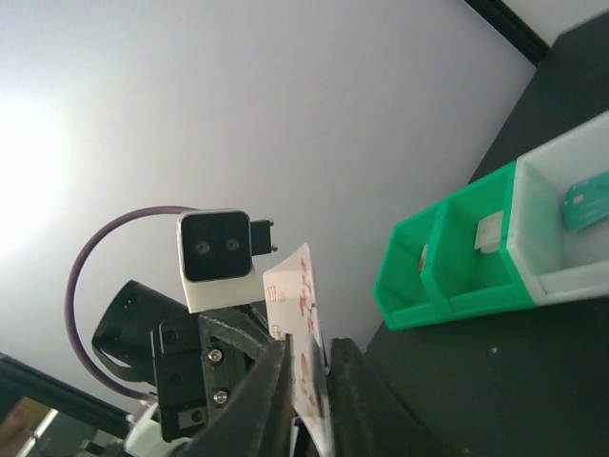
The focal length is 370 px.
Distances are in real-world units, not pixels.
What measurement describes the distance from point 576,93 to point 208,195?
61.3 centimetres

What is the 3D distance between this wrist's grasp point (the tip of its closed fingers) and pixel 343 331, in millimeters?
659

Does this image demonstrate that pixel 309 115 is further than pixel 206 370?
Yes

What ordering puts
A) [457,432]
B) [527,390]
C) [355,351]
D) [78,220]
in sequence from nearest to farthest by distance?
[355,351] < [527,390] < [457,432] < [78,220]

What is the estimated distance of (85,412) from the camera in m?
0.629

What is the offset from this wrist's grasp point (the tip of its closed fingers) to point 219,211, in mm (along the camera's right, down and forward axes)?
(-52, -44, 129)

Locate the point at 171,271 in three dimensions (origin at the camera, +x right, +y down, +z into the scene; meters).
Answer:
(-0.229, 0.075, 0.661)

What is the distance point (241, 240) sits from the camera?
22.9cm

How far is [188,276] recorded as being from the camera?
0.219 m

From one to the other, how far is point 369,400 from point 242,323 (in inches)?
5.12

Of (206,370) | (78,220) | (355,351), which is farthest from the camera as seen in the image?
(78,220)

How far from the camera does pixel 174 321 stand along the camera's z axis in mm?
208

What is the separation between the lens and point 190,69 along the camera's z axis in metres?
0.636

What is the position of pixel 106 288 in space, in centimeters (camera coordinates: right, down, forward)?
(-33.8, 10.3, 64.2)

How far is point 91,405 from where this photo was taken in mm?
628

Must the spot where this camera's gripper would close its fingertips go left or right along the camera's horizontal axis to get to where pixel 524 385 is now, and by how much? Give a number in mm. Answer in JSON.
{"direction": "right", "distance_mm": 226}

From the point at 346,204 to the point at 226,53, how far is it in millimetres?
343

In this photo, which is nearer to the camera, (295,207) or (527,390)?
(527,390)

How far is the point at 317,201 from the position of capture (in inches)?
27.45

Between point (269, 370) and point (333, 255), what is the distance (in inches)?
25.32

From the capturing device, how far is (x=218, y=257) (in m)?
0.225

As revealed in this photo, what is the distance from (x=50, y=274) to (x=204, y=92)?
1.324ft

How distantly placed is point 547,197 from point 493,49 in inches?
17.88

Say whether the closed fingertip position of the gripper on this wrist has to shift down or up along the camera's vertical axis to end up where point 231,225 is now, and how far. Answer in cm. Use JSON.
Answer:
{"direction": "up", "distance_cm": 3.6}

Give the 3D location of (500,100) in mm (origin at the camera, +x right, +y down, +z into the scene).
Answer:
(411, -266, 760)

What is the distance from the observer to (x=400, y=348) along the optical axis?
58.5cm

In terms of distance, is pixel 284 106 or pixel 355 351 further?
pixel 284 106
